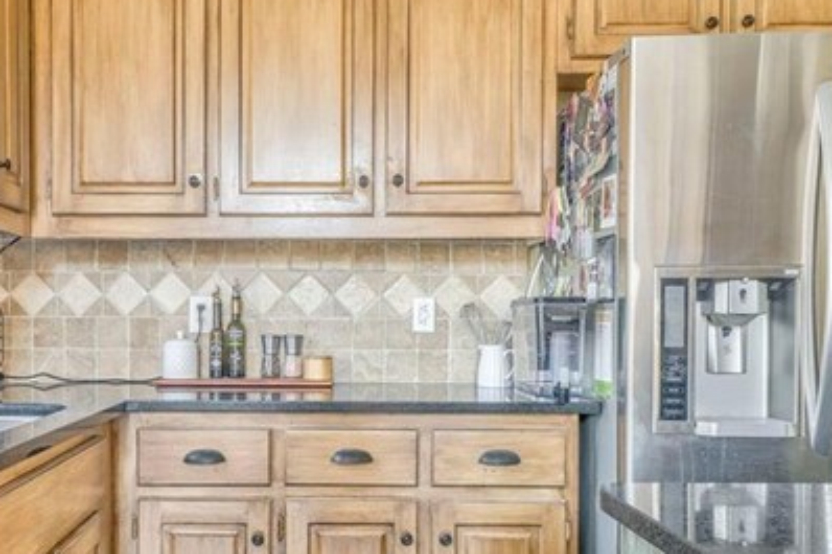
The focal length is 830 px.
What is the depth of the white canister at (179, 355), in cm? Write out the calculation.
Edge pixels: (179, 331), (179, 380)
Actual size: about 15.3 cm
Apparent size = 380 - 331 = 49 px
Depth = focal length * actual size / apparent size = 830 * 15.3 / 49 = 259.2 cm
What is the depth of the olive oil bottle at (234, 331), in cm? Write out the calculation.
Edge pixels: (236, 285), (236, 378)
Actual size: about 29.6 cm
Apparent size = 378 - 285 = 93 px
Depth = focal length * actual size / apparent size = 830 * 29.6 / 93 = 264.2 cm
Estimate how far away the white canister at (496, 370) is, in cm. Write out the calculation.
Edge pixels: (494, 344), (494, 390)
Actual size: about 13.8 cm
Apparent size = 390 - 344 = 46 px
Depth = focal length * actual size / apparent size = 830 * 13.8 / 46 = 249.0 cm
